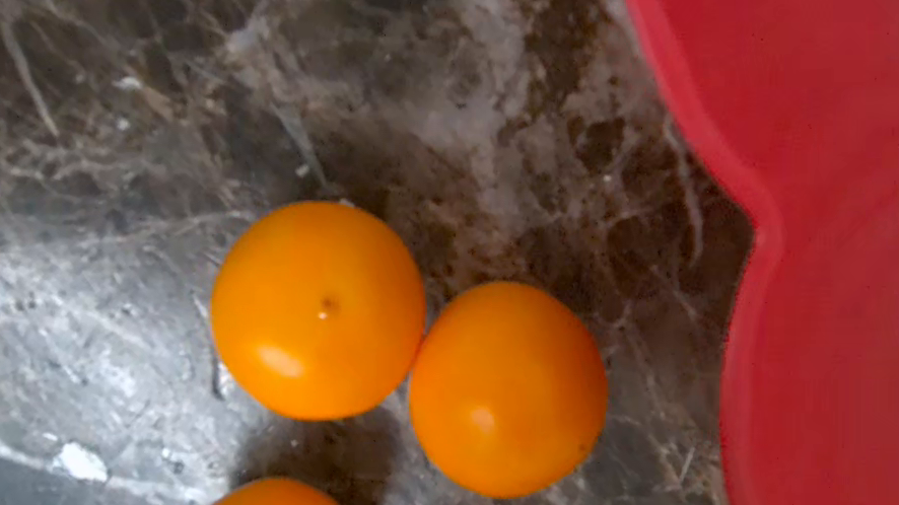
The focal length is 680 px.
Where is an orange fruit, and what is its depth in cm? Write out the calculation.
Position in the image: (316, 295)
Opposite edges: (275, 410), (360, 210)
Apparent span = sqrt((360 - 275)^2 + (410 - 210)^2) = 217 px
Real span: about 3.1 cm
Depth = focal length * real span / apparent span = 680 * 3.1 / 217 = 9.7 cm
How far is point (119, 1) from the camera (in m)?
0.11
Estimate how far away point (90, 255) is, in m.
0.12
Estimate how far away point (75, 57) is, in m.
0.11
